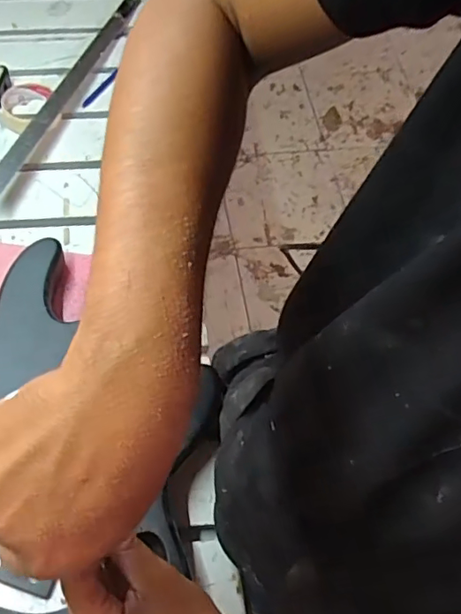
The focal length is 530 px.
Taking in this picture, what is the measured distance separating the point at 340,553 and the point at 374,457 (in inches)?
3.12

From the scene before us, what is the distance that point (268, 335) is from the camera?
502mm

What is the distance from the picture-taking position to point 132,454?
211 mm

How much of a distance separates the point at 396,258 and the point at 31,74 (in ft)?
2.468

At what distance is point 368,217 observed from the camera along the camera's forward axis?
0.317m

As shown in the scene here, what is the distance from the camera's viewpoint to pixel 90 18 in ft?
3.059

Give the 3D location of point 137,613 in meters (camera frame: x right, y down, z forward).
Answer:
(-0.056, 0.182, 0.288)

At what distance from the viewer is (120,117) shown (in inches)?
10.72

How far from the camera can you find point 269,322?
1647 millimetres

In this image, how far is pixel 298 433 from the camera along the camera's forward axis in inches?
14.24

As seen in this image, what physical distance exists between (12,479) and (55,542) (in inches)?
1.31

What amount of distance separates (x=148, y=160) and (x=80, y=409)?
4.85 inches

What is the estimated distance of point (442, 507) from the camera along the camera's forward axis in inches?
11.51

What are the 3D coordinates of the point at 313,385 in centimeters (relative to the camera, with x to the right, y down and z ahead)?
(4.9, 5.3, 34.6)

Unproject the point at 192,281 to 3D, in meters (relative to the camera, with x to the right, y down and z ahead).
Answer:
(-0.020, -0.010, 0.240)

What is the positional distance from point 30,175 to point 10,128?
9.5cm

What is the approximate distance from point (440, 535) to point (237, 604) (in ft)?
0.884

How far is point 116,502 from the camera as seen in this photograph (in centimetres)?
21.2
